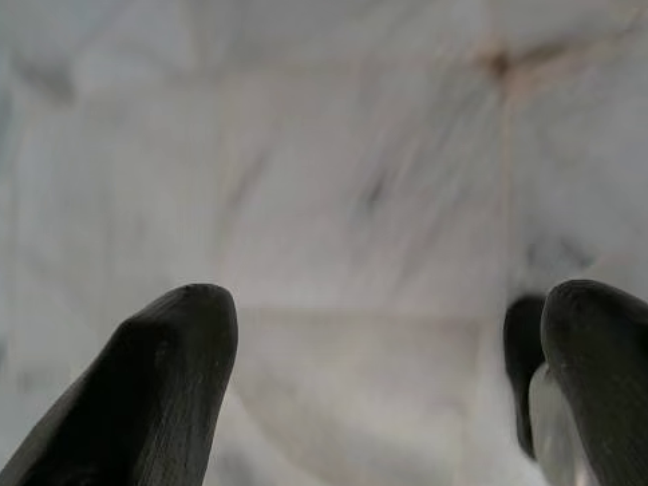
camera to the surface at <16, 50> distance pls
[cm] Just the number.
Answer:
88.4
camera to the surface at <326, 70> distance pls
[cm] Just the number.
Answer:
76.2
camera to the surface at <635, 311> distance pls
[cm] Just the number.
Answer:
8.0
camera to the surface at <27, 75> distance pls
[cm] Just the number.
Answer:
87.9
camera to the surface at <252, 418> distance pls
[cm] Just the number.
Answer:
72.5
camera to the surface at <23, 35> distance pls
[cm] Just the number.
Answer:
88.3
